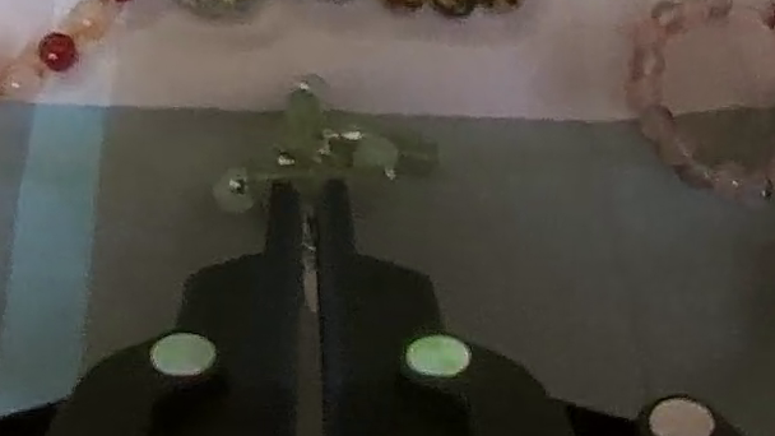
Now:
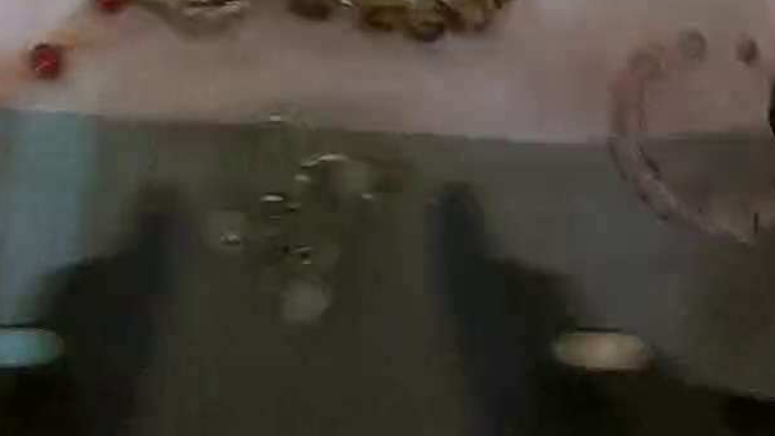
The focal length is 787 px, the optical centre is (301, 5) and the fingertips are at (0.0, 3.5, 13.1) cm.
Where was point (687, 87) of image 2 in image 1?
[718, 58]
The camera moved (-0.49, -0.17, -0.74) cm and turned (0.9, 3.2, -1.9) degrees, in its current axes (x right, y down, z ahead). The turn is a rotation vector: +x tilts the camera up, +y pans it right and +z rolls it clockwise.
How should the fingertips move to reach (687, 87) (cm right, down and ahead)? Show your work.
Match in image 1: (718, 58)
Lens distortion: too large to triangulate
Depth ≈ 19.3 cm
Right of the camera ≈ 10.4 cm
Down from the camera ≈ 2.2 cm
From the fingertips = (right, down, depth) − fingertips = (10.4, 2.2, 19.3) − (0.0, 3.5, 13.1) = (10.4, -1.3, 6.2) cm
Would closing now pinch that exact spot? no
